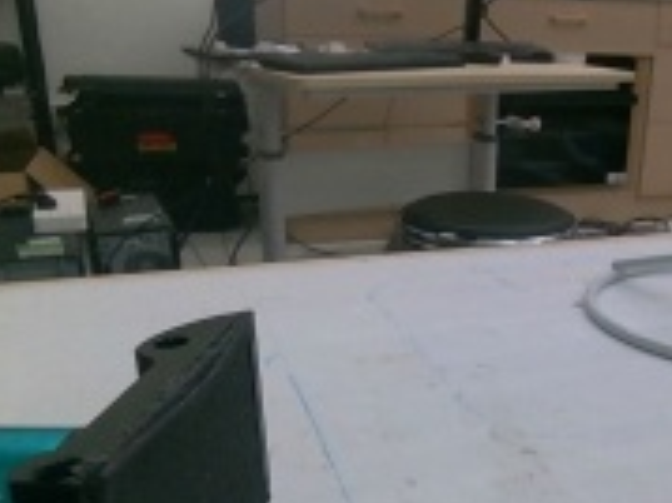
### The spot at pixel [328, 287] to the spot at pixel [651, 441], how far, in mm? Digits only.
195

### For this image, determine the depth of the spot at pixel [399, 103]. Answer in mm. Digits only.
2547

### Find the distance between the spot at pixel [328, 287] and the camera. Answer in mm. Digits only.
410

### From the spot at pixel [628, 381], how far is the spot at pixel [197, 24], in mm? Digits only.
2961

